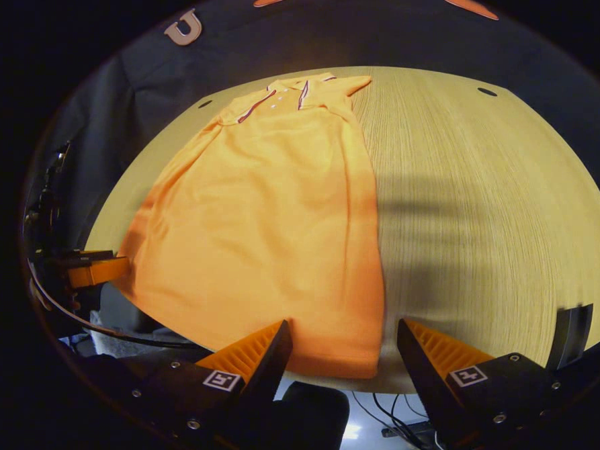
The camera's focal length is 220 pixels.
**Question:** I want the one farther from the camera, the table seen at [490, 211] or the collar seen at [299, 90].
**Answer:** the collar

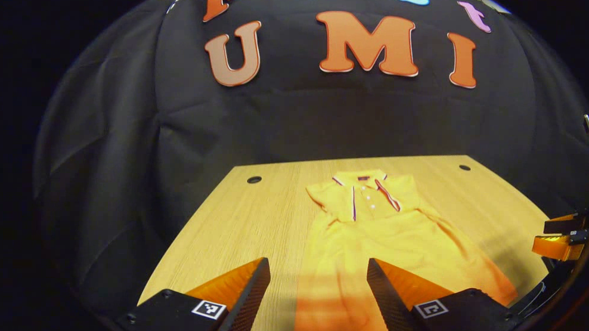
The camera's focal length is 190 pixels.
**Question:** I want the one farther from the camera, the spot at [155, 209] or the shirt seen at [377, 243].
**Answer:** the spot at [155, 209]

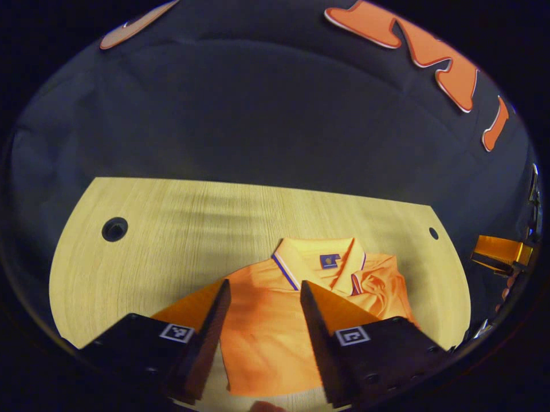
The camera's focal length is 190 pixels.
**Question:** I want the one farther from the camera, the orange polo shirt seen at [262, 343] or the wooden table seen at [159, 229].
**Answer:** the wooden table

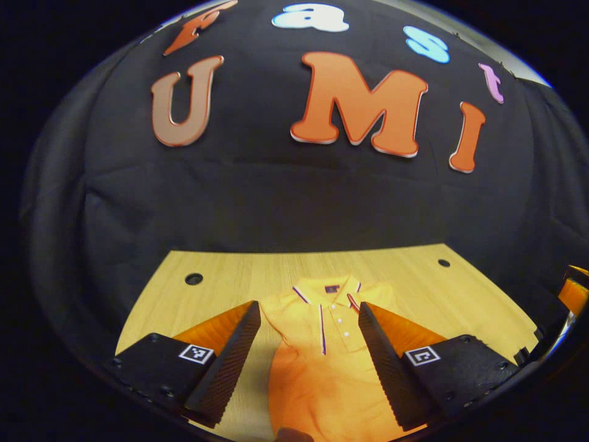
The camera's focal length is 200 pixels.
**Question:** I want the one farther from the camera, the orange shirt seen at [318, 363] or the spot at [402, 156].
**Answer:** the spot at [402, 156]

